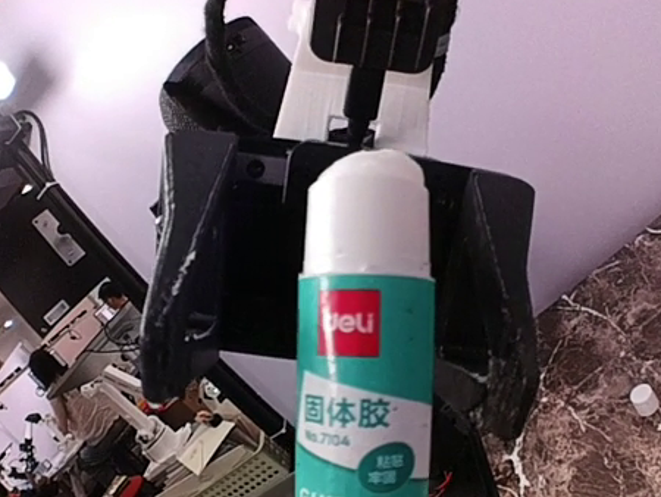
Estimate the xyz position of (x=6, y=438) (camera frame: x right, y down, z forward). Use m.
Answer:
(-2.386, 1.327, 2.969)

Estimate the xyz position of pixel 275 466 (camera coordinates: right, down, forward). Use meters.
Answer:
(-0.096, 0.365, 0.789)

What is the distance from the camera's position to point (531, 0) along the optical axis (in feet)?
1.977

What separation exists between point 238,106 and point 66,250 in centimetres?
76.7

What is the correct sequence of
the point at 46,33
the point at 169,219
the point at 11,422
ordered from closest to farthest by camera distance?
the point at 169,219
the point at 46,33
the point at 11,422

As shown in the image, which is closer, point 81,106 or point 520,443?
point 520,443

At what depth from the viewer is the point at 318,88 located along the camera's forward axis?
15.3cm

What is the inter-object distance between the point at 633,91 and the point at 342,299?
739mm

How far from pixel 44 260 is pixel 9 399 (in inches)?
133.31

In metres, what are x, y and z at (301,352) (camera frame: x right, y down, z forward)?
(-0.005, 0.017, 0.082)

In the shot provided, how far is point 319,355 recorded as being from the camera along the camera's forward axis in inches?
3.06

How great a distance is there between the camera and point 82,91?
66.4 cm

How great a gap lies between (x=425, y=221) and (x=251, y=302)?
0.071 metres

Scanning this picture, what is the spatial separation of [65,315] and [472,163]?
2.327 feet

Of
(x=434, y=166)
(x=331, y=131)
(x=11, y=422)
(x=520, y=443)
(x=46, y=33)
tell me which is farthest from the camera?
(x=11, y=422)

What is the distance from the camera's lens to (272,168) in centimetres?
13.2

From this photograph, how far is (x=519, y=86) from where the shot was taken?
63.4 cm

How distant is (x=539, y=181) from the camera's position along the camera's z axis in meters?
0.664

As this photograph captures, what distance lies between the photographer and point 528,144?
2.140 ft

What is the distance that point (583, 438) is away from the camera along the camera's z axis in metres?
0.433

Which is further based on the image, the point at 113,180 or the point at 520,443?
the point at 113,180

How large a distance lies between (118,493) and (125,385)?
183.8 centimetres

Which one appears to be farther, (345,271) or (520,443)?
(520,443)
